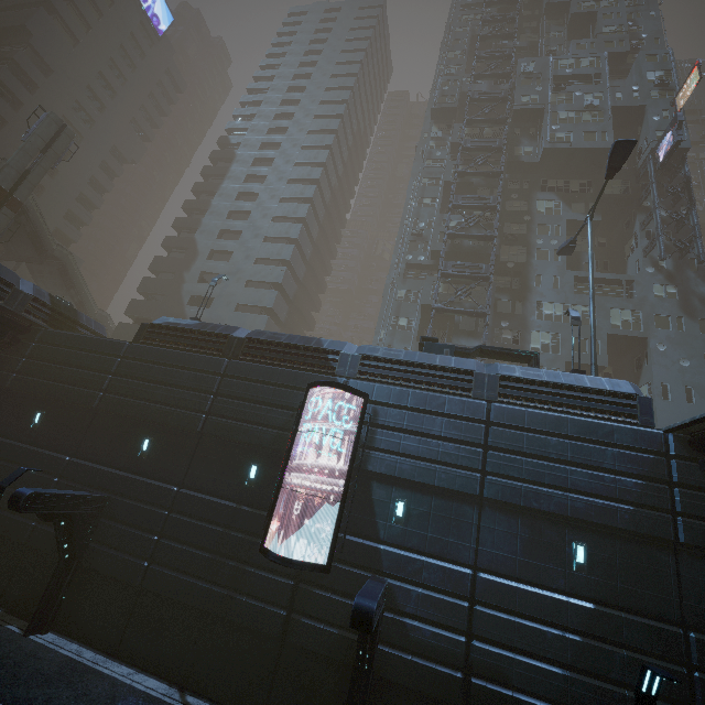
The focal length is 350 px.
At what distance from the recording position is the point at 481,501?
42.7ft

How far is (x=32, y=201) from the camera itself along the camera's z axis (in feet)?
99.4

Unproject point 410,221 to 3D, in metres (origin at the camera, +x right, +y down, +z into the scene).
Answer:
(6.00, -13.55, 36.59)

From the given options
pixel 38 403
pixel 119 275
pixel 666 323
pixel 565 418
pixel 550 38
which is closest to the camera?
pixel 565 418

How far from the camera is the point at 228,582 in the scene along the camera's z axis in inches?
513

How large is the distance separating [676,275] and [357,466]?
109 ft

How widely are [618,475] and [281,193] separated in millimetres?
41909

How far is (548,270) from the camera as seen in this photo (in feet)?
105

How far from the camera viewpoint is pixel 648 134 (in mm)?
33031

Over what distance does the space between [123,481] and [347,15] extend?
73.7m

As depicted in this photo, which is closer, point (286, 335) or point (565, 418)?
point (565, 418)

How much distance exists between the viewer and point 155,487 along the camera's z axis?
15000mm

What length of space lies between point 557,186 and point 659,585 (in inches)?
1436

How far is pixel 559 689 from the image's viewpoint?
1036 cm

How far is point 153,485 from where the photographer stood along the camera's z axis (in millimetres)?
15055

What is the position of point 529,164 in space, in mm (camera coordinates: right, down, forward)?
(18119, -19248, 36125)

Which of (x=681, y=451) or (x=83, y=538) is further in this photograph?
(x=83, y=538)

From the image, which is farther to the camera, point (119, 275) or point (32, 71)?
point (119, 275)

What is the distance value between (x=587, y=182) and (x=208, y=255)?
40.8 metres

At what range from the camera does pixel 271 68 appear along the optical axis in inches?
2172

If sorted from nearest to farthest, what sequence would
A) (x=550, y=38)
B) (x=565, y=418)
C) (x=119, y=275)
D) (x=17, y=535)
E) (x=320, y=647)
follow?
(x=320, y=647)
(x=565, y=418)
(x=17, y=535)
(x=550, y=38)
(x=119, y=275)

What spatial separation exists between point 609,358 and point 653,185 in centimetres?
1563

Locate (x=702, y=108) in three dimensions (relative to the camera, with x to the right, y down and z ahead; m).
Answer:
(68.09, -47.50, 68.62)
